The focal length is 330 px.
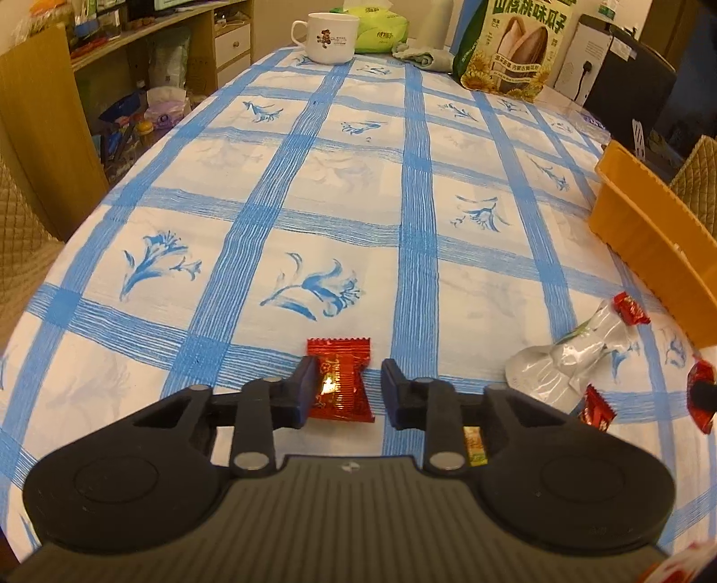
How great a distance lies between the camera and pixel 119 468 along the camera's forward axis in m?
0.048

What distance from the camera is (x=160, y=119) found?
803 millimetres

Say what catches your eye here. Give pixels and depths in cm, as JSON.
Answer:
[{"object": "blue-checked tablecloth", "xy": [341, 188], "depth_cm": 26.6}]

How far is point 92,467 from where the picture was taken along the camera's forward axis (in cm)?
4.6

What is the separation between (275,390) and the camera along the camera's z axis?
0.099m

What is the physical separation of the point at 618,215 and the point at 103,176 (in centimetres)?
94.5

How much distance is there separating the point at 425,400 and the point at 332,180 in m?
0.216

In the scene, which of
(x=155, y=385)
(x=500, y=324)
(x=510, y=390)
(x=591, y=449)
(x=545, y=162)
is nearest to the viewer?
(x=591, y=449)

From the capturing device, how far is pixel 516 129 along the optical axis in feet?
1.350

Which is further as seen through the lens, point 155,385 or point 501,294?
point 501,294

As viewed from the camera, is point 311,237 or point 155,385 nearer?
point 155,385

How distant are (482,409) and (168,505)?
0.278 feet

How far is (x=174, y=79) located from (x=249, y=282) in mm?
1095

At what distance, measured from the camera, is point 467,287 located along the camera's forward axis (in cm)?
22.1

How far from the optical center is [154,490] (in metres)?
0.045

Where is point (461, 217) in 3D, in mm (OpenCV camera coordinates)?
(92, -55, 265)

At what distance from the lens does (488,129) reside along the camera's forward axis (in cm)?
38.8

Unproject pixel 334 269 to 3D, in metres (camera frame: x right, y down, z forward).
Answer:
(-0.011, -0.010, 0.216)
